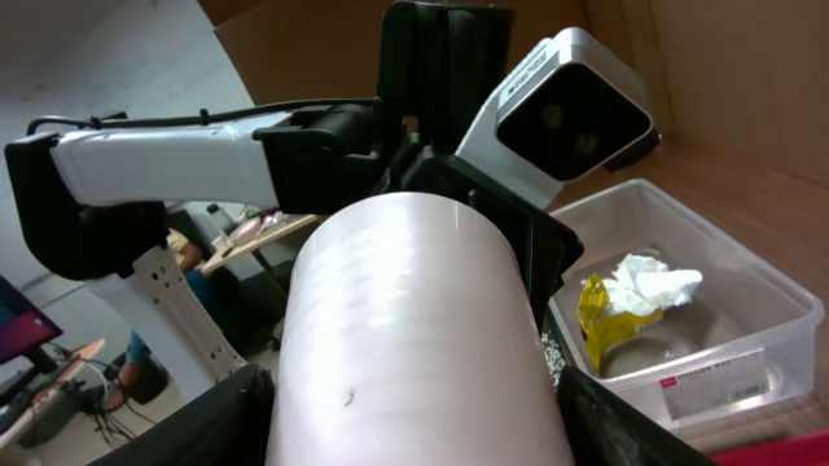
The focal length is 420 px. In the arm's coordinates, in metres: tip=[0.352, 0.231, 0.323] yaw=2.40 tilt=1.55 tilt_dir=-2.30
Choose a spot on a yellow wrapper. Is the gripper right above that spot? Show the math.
Yellow wrapper: at (599, 322)
Where the gripper would land: (409, 386)
Error right in the picture: about 0.095 m
Error up in the picture: about 0.316 m
Picture right, in the arm's axes = (cos(yaw), sin(yaw)) = (cos(2.40), sin(2.40)) = (-0.737, 0.675)
Picture up, in the arm's axes = (-sin(yaw), cos(yaw)) = (-0.675, -0.737)
Move = error right * picture right + error up * picture up = 0.095 * (-0.737, 0.675) + 0.316 * (-0.675, -0.737) = (-0.283, -0.169) m
New position = tip + move = (0.352, 0.231) + (-0.283, -0.169) = (0.069, 0.062) m
Length of the move = sqrt((-0.283)^2 + (-0.169)^2) = 0.330 m
Lined up (within 0.02 m)? 0.330 >= 0.02, so no
